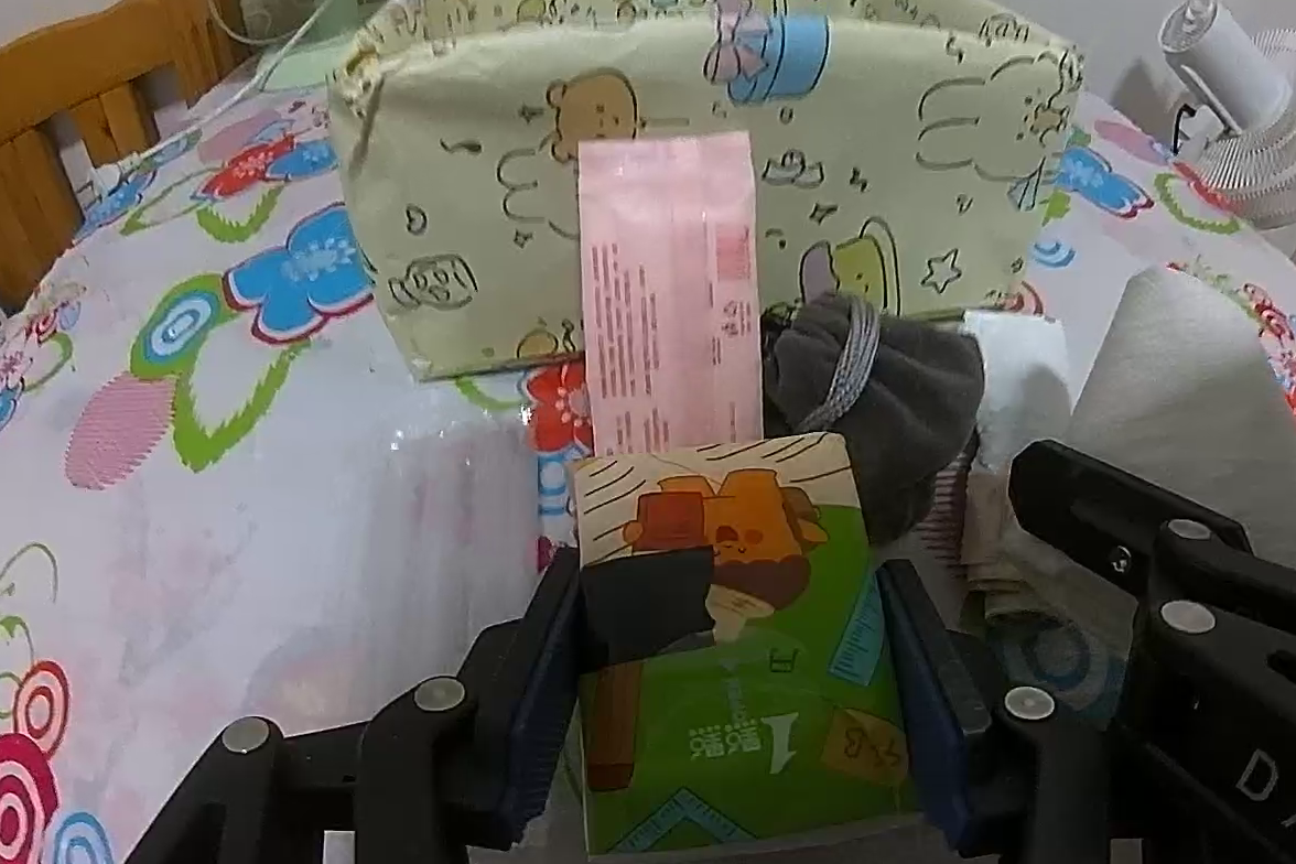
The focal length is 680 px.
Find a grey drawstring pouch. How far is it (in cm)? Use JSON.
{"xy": [876, 385], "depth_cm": 15.1}
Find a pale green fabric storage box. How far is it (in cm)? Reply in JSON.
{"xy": [831, 157], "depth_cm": 15.7}
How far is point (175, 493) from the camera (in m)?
0.152
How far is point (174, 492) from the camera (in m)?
0.152
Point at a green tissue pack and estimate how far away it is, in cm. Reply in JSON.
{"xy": [733, 638], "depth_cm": 9.7}
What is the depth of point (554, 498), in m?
0.163
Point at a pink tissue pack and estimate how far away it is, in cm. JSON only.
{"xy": [667, 285], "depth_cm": 14.4}
